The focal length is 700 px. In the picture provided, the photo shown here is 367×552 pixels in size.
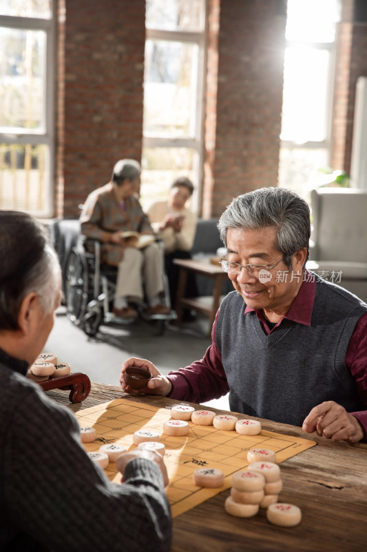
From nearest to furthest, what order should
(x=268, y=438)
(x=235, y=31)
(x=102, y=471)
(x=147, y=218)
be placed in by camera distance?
(x=102, y=471), (x=268, y=438), (x=147, y=218), (x=235, y=31)

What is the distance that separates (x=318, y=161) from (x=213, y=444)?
24.4ft

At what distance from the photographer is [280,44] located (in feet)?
25.4

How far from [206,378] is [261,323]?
268mm

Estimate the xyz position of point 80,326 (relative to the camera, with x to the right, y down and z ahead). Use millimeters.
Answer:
(-881, 432, 6004)

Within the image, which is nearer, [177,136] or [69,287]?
[69,287]

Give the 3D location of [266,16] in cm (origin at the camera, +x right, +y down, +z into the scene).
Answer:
(90, -279, 760)

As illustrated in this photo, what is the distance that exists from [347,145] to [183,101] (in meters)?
2.16

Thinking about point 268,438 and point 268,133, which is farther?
point 268,133

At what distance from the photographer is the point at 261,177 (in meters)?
7.94

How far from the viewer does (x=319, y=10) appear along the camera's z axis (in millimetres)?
6980

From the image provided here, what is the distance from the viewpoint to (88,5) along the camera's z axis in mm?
6770

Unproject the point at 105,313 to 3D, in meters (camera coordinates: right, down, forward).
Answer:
(-0.63, 0.30, 5.70)

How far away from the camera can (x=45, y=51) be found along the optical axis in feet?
22.8

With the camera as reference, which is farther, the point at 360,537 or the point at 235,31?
the point at 235,31

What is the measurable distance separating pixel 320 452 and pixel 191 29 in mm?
6778

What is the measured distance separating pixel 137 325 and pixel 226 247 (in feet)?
14.6

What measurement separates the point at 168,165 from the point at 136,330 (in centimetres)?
234

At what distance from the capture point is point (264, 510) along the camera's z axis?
48.2 inches

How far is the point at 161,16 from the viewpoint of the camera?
736 cm

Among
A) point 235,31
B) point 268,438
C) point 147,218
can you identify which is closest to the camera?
point 268,438

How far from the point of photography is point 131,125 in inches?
281

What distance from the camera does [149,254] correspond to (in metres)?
5.92
